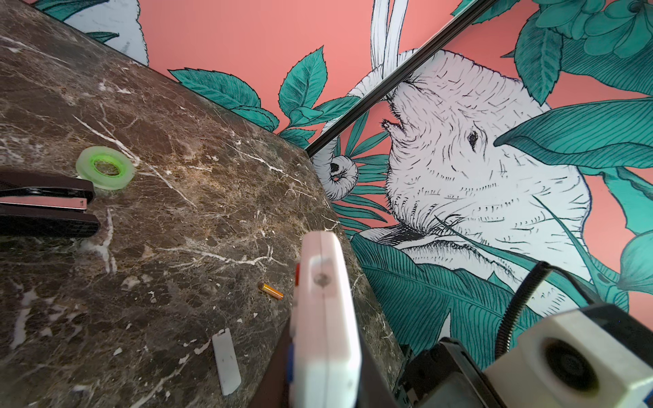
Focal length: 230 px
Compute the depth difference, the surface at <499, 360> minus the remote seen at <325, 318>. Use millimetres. 89 mm
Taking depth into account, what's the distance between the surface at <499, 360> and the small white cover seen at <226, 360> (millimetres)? 168 mm
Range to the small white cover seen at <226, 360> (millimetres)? 81 mm
